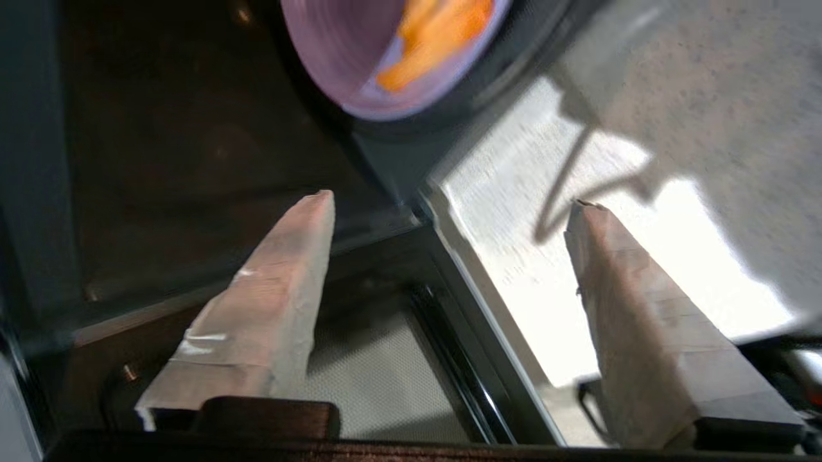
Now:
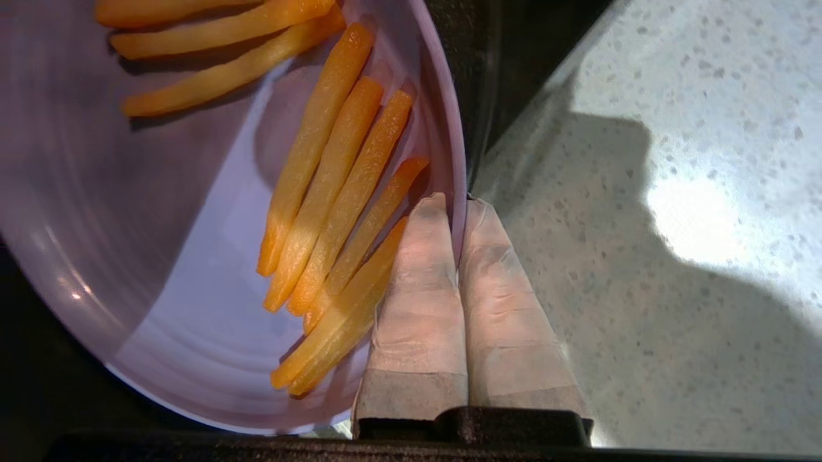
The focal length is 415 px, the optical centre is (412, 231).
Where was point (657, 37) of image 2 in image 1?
out of view
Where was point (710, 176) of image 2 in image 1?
out of view
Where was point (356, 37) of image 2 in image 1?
out of view
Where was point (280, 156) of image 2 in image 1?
out of view
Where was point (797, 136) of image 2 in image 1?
out of view
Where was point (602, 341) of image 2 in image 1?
[685, 148]
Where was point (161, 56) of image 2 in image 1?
out of view
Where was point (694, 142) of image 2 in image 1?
out of view
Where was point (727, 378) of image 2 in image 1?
[793, 183]
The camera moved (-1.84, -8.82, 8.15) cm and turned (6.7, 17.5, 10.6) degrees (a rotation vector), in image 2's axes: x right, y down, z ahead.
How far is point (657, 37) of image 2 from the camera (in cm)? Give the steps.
Same point in image 1: out of view, so can't triangulate
Depth by eye ~ 15.3 cm
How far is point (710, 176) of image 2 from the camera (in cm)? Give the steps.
Same point in image 1: out of view, so can't triangulate
Depth by eye ~ 15.9 cm
